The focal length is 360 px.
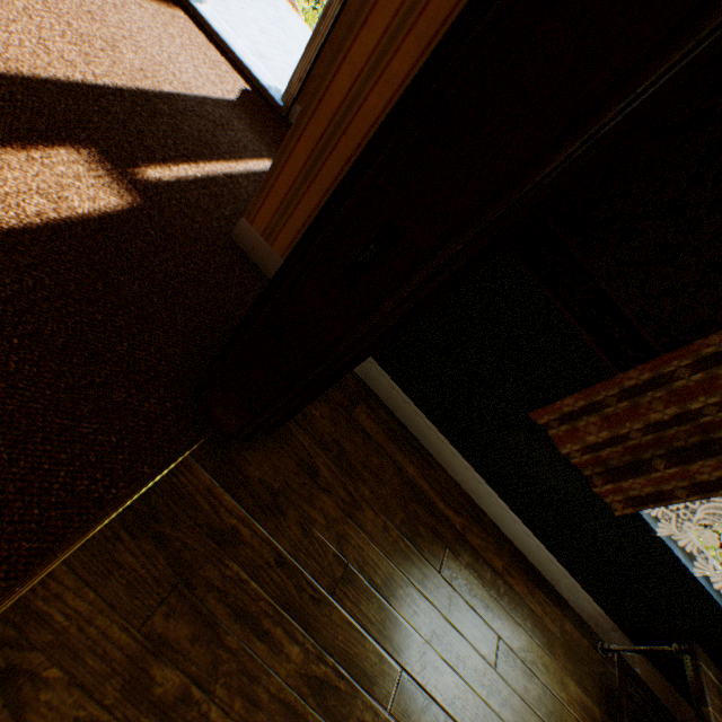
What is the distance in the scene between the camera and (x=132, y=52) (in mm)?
2439

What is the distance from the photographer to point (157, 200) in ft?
6.39

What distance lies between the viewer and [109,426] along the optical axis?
1.30 metres

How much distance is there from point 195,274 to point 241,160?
1.24 meters

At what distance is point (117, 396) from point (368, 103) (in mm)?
1543

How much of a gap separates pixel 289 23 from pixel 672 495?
640 centimetres

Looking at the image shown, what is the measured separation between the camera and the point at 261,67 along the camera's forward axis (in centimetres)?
343

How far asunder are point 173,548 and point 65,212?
150cm

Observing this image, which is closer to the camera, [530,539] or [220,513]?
[220,513]

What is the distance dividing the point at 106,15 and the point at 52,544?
10.9 feet

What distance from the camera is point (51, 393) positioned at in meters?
1.24

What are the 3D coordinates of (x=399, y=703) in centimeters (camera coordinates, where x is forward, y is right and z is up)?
(145, 16, -137)

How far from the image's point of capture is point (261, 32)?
13.1 ft

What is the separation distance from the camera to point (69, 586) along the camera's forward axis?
1.05 m

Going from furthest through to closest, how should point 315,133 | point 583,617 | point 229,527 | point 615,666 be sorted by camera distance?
point 583,617 > point 615,666 > point 315,133 > point 229,527

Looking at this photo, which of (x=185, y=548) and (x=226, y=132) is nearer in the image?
(x=185, y=548)

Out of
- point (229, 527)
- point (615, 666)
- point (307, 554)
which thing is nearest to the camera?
point (229, 527)

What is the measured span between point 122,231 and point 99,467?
1.12 metres

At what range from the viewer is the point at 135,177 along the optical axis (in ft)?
6.34

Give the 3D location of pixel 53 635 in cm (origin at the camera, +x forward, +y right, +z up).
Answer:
(98, -84, -75)

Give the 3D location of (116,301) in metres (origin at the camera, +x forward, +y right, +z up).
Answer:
(1.54, -1.04, 0.25)

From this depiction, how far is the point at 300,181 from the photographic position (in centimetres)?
180
